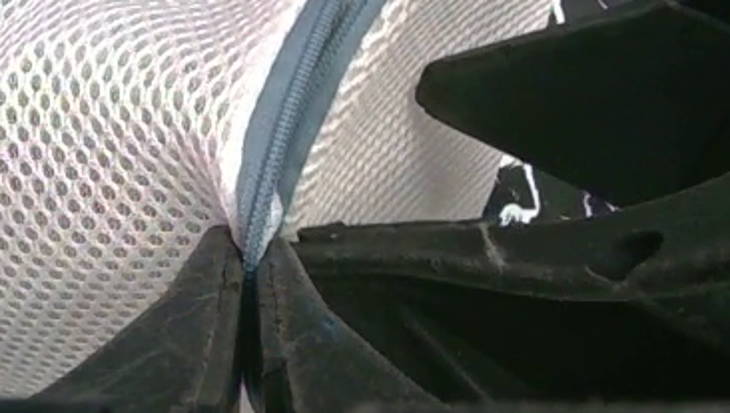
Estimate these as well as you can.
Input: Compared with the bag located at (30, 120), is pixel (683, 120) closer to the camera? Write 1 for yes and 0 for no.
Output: 0
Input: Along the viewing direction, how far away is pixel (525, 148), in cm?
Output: 21.5 cm
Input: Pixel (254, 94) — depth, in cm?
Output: 13.6 cm
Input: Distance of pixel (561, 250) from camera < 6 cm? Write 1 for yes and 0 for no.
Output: 0
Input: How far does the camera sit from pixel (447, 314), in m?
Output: 0.138 m
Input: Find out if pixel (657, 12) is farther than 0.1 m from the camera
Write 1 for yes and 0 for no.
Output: 1
